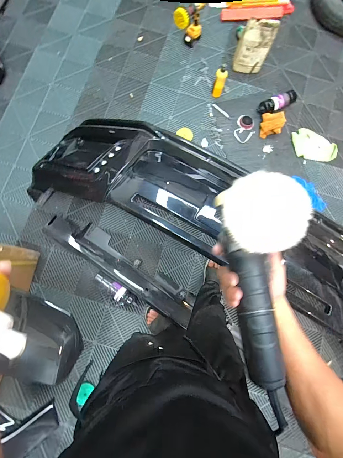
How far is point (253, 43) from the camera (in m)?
1.344
